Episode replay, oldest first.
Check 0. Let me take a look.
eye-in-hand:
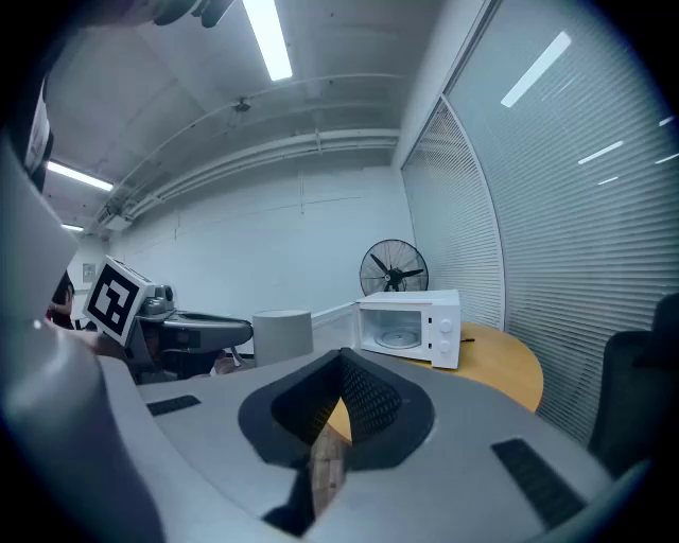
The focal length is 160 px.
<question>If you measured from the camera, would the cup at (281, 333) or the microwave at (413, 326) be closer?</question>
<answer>cup</answer>
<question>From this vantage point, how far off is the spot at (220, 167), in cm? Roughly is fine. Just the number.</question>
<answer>160</answer>
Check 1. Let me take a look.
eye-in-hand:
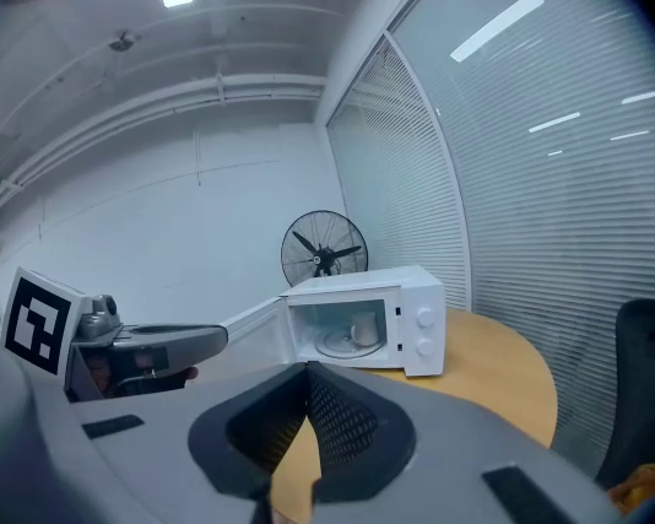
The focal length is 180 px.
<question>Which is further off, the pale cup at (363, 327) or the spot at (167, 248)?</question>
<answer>spot at (167, 248)</answer>
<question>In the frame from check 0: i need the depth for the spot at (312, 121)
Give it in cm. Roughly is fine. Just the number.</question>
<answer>165</answer>
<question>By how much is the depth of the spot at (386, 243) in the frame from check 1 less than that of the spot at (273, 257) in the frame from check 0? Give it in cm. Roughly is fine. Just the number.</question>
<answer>69</answer>
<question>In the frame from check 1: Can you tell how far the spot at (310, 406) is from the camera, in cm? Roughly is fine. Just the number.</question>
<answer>9</answer>
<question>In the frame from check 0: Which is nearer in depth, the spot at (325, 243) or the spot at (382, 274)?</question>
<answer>spot at (382, 274)</answer>
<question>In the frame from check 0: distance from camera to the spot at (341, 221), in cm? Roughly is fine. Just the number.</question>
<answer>201</answer>
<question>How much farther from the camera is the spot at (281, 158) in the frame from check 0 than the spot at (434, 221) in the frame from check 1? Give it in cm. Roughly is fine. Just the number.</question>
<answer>82</answer>
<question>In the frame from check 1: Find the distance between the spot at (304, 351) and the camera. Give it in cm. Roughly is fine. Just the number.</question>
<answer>57</answer>
